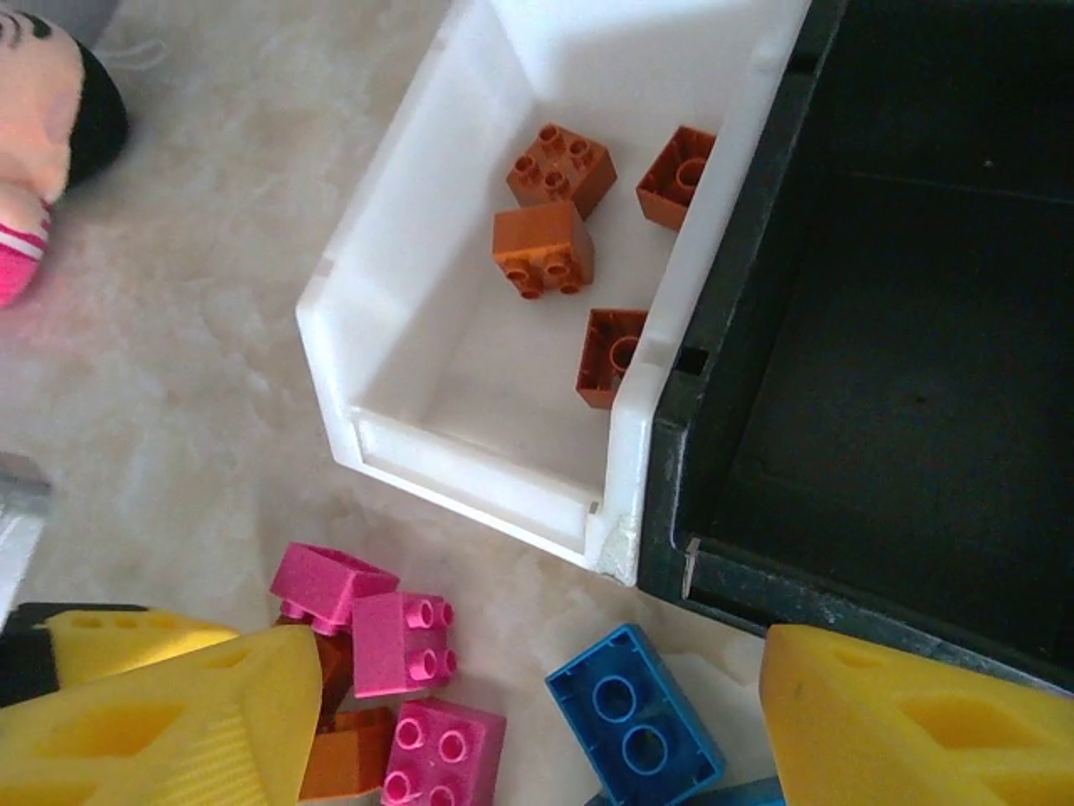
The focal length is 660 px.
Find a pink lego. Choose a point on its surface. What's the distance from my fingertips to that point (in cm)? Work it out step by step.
Where the fingertips would meet: at (541, 659), depth ~ 9.3 cm
Pink lego: at (445, 748), depth ~ 20.8 cm
Forward = object depth - fingertip depth = 20.8 - 9.3 = 11.5 cm
Right of the fingertips ~ -3.0 cm
Down from the fingertips ~ 7.2 cm
Total distance = sqrt(forward**2 + right**2 + down**2) = sqrt(11.5**2 + (-3.0)**2 + 7.2**2) = 13.9 cm
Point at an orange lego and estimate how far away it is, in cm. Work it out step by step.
Location: (542, 244)
Edge pixels: (496, 258), (592, 242)
Span in the image = sqrt((592 - 496)**2 + (258 - 242)**2) = 97 px
Physical span ~ 3.8 cm
Distance = focal length * physical span / span in the image = 660 * 3.8 / 97 = 25.9 cm
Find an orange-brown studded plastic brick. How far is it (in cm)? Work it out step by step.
Location: (665, 192)
Edge pixels: (654, 220), (691, 128)
Span in the image = sqrt((691 - 654)**2 + (220 - 128)**2) = 99 px
Physical span ~ 3.5 cm
Distance = focal length * physical span / span in the image = 660 * 3.5 / 99 = 23.3 cm
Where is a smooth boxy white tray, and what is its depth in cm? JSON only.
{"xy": [445, 373], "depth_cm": 27.5}
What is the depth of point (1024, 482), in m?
0.194
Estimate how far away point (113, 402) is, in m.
0.342
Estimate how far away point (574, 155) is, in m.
0.258
